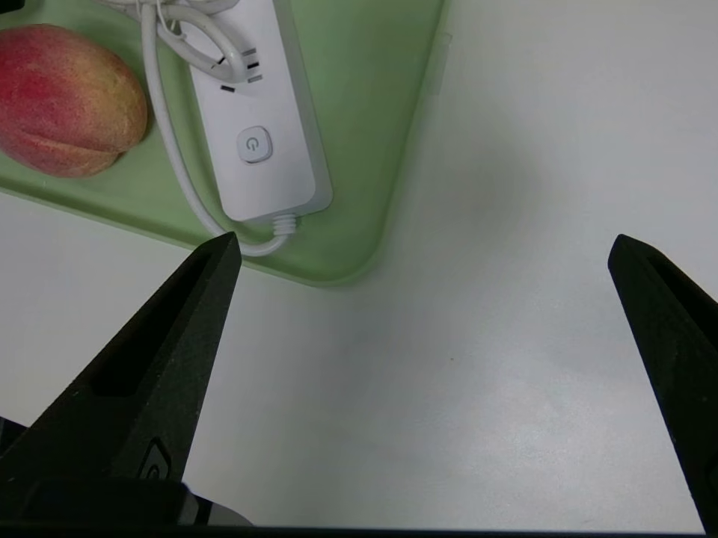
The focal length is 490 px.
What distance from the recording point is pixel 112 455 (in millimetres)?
65

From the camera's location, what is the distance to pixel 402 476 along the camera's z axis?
0.26 meters

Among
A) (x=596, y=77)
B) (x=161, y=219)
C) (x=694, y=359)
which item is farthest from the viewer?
(x=161, y=219)

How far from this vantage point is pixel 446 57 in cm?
24.1

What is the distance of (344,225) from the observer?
10.09 inches

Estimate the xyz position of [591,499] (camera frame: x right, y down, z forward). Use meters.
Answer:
(0.116, 0.116, 0.235)

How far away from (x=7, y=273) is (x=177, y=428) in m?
0.29

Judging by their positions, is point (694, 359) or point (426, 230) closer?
point (694, 359)

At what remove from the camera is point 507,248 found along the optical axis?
0.785 ft

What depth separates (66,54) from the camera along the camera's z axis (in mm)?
226

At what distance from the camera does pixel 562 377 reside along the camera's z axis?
0.24m

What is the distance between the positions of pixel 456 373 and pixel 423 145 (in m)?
0.12

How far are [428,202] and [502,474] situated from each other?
0.476ft

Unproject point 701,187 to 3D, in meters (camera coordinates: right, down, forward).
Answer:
(0.160, -0.038, 0.218)

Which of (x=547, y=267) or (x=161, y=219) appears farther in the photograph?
(x=161, y=219)

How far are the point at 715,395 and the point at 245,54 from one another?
0.744ft

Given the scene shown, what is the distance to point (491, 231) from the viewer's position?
0.789 feet

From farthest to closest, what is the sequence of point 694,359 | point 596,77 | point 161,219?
1. point 161,219
2. point 596,77
3. point 694,359

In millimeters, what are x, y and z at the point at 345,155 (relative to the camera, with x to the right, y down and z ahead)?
(-7, -59, 254)

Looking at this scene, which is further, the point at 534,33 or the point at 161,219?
the point at 161,219

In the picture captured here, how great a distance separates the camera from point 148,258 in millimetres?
286

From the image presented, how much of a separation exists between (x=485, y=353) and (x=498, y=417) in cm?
3.4

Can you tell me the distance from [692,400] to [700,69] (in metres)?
0.21
